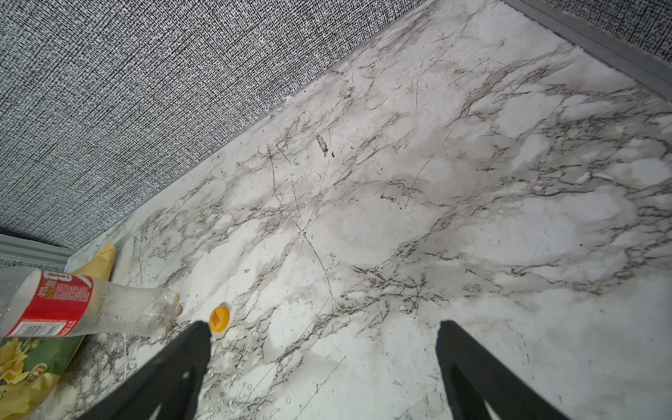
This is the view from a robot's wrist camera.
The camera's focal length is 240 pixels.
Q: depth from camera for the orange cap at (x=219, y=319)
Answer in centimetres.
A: Approximately 30.9 cm.
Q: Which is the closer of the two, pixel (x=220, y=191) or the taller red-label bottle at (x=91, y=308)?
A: I'd say the taller red-label bottle at (x=91, y=308).
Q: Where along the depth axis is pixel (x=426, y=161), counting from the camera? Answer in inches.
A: 10.6 in or so.
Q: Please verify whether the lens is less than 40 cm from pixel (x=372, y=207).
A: Yes
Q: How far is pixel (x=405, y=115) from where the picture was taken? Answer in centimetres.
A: About 30.8 cm.
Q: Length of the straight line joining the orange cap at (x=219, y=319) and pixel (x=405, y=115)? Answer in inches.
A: About 13.8 in.
